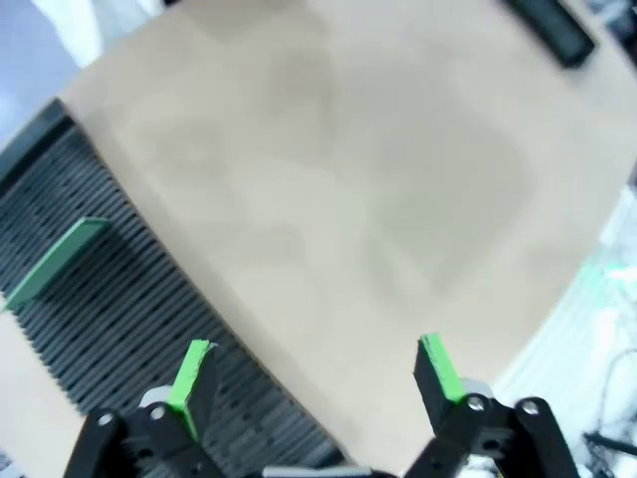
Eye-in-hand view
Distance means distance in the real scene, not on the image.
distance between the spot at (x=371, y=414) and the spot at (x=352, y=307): 0.113 meters
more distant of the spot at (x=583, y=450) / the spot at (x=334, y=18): The spot at (x=583, y=450)
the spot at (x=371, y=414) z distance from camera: 0.334 meters
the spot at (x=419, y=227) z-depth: 0.364 meters
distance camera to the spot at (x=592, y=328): 0.546 meters
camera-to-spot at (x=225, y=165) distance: 0.342 meters
